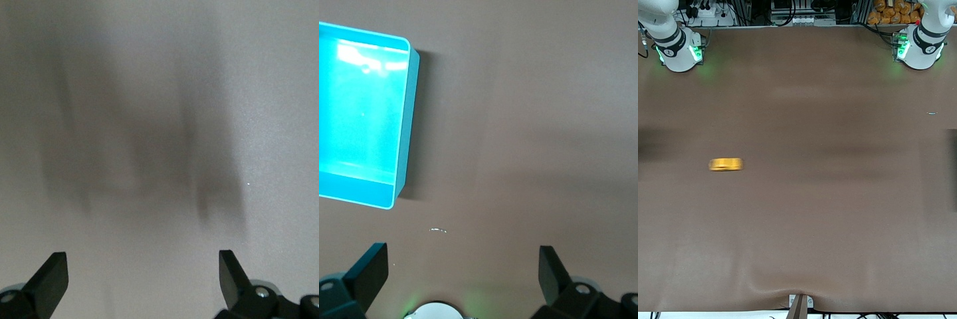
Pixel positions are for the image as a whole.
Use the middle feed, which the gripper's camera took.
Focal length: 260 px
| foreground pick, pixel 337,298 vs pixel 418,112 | Pixel 337,298 |
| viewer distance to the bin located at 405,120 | 0.518 meters |
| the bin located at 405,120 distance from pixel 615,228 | 0.547 meters |
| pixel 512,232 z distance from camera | 0.628 meters |
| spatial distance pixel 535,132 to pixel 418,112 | 0.261 meters |
